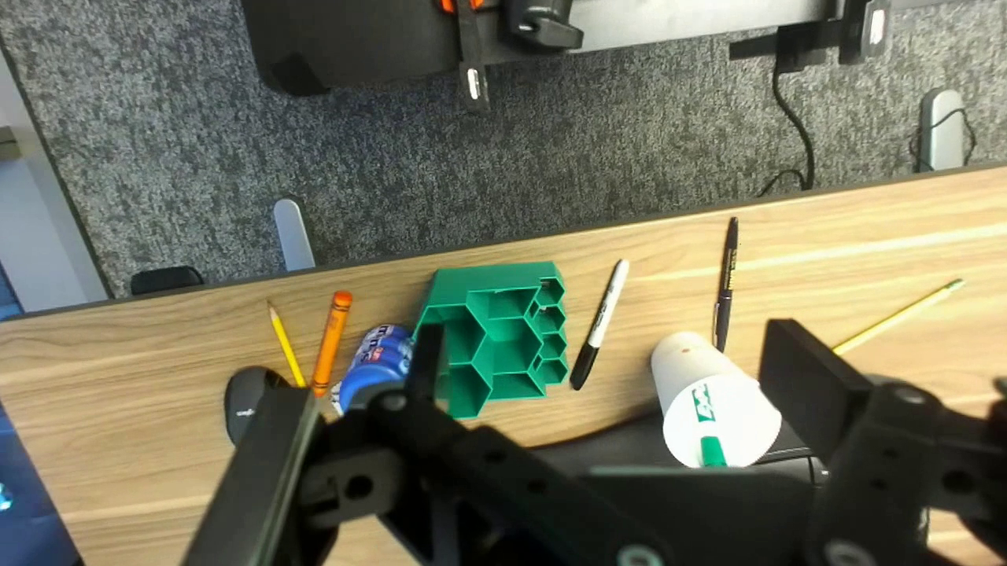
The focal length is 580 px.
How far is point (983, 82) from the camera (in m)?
1.207
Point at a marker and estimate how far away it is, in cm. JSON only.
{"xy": [592, 344], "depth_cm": 55.2}
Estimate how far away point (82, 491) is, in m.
0.622
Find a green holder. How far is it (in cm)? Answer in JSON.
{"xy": [494, 303], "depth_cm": 49.5}
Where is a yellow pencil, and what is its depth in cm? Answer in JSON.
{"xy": [938, 295], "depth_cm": 54.5}
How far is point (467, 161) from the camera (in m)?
1.247
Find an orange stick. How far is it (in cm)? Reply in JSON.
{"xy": [341, 299], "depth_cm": 52.8}
